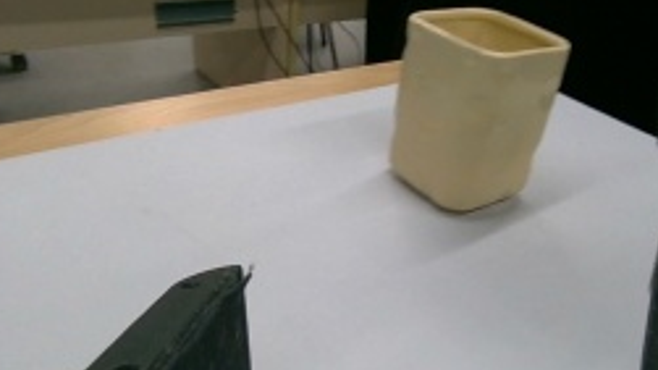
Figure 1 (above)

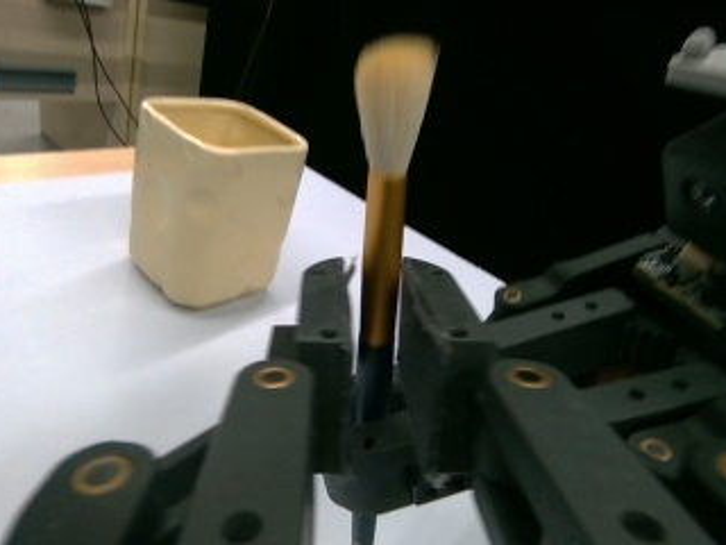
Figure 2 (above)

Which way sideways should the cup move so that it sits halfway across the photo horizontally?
Right
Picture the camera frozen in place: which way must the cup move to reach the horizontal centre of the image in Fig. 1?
Left
